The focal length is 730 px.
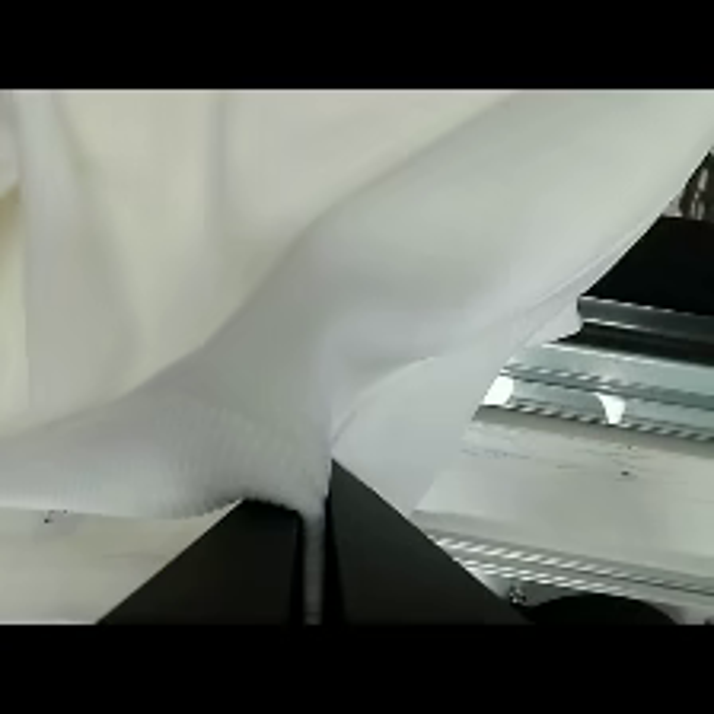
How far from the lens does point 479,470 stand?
0.380 m

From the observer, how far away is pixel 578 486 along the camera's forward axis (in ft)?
1.238

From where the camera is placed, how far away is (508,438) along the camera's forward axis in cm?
36.9

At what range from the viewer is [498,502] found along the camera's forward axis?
389 millimetres

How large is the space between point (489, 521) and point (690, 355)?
0.131 metres

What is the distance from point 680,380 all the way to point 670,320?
1.26 inches

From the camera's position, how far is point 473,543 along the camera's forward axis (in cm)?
40.3

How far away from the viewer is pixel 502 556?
0.405 metres

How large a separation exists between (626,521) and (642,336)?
10.8 centimetres

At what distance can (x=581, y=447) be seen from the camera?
0.366 meters

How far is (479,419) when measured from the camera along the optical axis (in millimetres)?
365

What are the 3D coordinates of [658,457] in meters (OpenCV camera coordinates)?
(0.172, 0.030, 0.361)

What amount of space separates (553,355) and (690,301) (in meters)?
0.061

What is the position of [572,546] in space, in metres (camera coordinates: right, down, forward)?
(0.142, 0.082, 0.396)

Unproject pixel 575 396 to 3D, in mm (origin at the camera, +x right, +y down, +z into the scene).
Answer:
(128, 0, 352)

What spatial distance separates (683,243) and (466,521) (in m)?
0.175

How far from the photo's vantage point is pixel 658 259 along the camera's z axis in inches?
12.27

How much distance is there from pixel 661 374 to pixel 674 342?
0.017 meters
